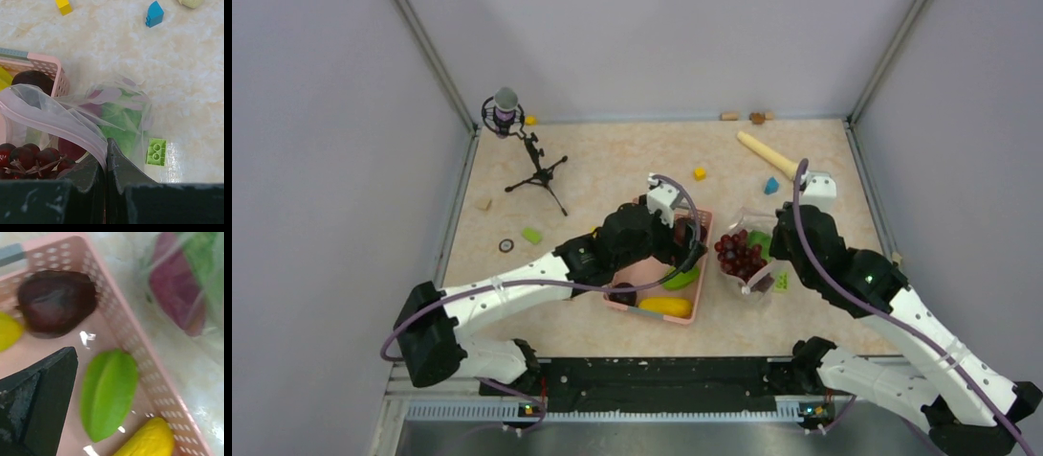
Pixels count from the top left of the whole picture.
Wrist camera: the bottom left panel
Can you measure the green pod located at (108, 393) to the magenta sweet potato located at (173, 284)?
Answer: approximately 0.128 meters
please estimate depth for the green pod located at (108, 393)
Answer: approximately 0.284 meters
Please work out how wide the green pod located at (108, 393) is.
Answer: approximately 0.054 meters
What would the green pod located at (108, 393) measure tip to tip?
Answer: approximately 0.100 meters
